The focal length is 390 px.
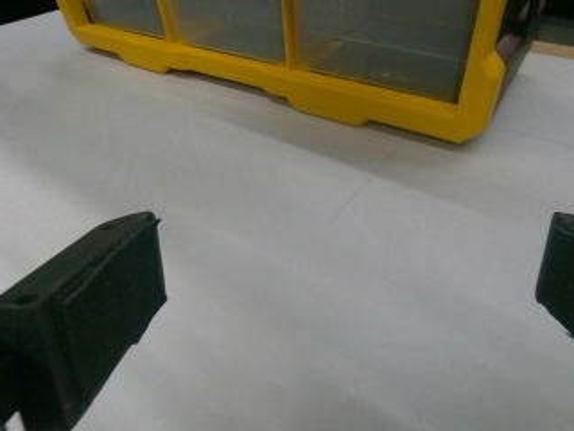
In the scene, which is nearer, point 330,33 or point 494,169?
point 494,169

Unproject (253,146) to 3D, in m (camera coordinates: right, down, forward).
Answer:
(-0.021, -0.044, 0.250)

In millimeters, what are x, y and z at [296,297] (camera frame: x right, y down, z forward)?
(4, 34, 161)

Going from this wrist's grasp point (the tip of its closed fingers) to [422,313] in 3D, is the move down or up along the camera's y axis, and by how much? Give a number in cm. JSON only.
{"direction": "down", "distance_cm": 3.2}

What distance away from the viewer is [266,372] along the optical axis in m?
0.138

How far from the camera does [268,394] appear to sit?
13.3 cm

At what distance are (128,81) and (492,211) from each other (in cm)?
30.2

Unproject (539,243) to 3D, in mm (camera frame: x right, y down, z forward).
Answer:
(116, 13, 170)

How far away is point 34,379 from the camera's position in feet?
0.199

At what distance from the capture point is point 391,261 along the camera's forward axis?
171 mm

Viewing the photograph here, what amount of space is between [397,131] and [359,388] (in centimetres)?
17.0

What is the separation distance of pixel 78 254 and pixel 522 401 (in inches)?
5.36

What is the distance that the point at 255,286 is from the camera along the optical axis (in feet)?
0.548

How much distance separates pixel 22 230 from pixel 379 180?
0.187 m

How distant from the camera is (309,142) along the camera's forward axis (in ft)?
0.811

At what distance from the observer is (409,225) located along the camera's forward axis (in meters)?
0.186

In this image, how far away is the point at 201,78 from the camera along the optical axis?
334mm

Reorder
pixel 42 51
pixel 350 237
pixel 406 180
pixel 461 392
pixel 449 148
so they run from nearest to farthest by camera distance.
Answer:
pixel 461 392, pixel 350 237, pixel 406 180, pixel 449 148, pixel 42 51

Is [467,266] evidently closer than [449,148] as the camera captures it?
Yes

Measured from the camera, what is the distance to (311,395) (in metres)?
0.131

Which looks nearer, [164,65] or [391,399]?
[391,399]

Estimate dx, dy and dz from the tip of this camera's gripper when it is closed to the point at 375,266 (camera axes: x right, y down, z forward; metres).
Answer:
(0.022, 0.016, 0.058)

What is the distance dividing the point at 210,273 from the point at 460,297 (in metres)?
0.106

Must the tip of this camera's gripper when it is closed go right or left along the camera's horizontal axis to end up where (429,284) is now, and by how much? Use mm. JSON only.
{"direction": "right", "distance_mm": 42}

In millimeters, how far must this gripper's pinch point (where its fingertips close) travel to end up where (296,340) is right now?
55

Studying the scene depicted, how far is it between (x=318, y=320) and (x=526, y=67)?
0.984 ft

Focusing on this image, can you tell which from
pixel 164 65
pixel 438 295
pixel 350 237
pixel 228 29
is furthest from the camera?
pixel 164 65
